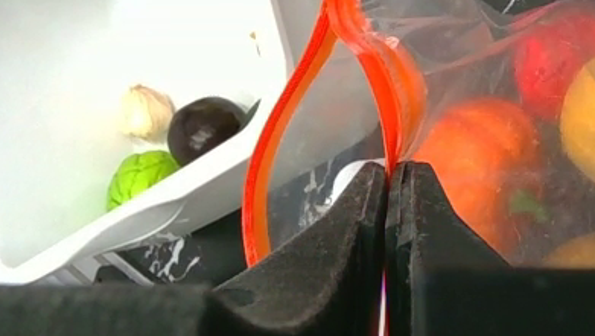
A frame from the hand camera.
depth from camera for the surface at (9, 268)

Around 514 millimeters.

Quick one: depth of the surface at (186, 78)?

Around 610 millimeters.

Let me know the depth of the surface at (165, 43).

Around 634 millimeters.

